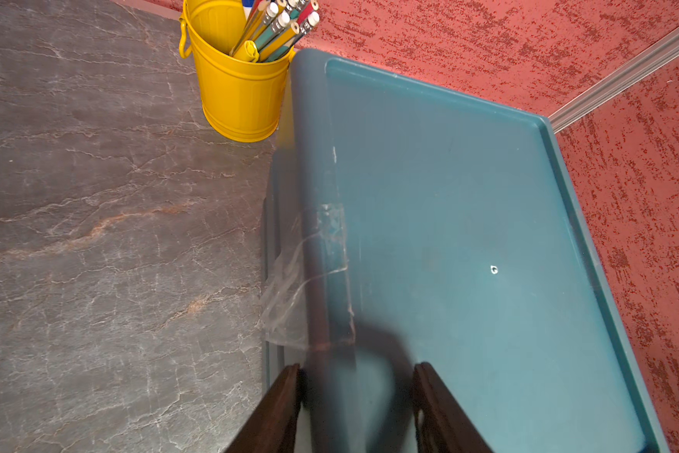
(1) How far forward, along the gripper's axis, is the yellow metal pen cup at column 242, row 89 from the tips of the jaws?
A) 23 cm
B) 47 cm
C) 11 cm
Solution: A
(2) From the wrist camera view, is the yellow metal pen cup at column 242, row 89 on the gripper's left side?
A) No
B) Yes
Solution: B
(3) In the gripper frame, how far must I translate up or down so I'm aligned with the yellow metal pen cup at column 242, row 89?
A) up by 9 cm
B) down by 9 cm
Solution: A
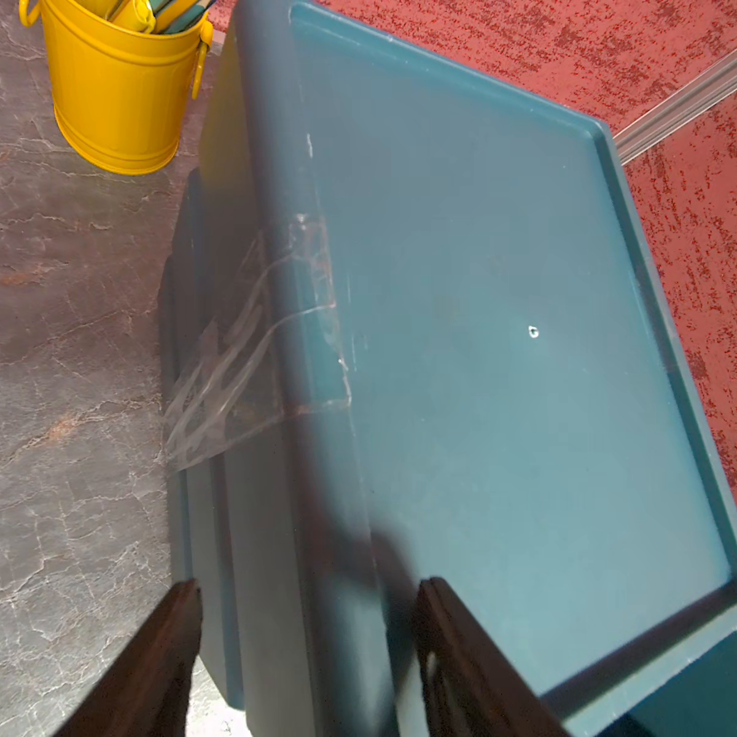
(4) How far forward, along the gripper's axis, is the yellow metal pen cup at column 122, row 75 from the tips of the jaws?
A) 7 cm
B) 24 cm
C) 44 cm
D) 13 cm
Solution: B
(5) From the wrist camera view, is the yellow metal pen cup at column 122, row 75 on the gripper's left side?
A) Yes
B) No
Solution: A
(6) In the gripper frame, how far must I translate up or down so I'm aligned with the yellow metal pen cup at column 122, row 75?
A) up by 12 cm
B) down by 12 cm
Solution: A
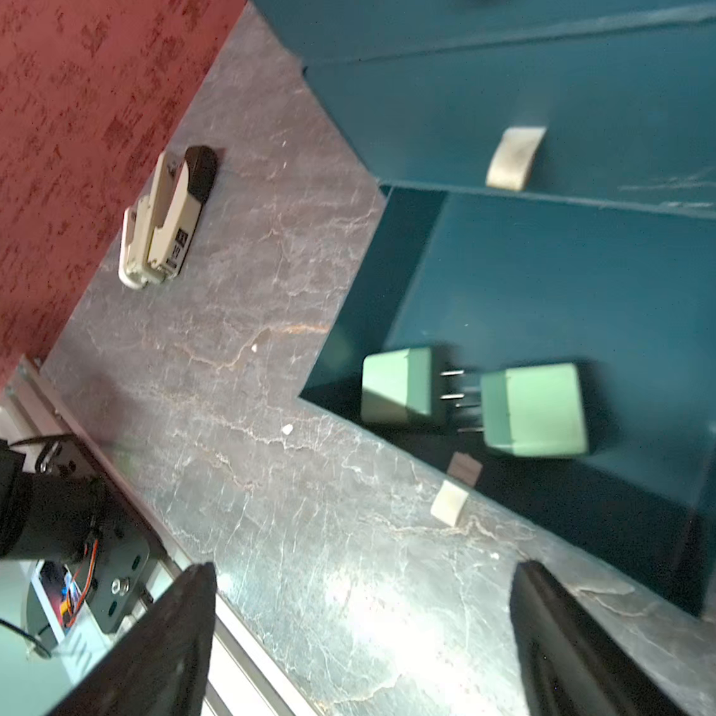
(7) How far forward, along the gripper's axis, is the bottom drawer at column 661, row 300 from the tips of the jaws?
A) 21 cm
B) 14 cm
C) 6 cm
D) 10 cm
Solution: B
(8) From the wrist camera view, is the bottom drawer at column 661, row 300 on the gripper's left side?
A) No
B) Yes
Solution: A
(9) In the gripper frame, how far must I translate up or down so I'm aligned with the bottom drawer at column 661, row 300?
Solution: Up by 1 cm
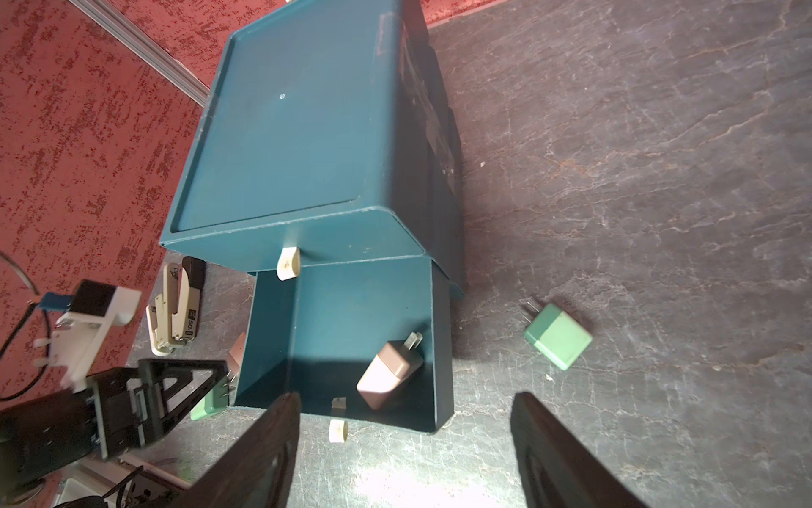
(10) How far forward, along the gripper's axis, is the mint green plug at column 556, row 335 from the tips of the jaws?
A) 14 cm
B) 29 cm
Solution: A
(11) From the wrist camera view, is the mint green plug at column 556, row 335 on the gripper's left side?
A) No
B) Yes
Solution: A
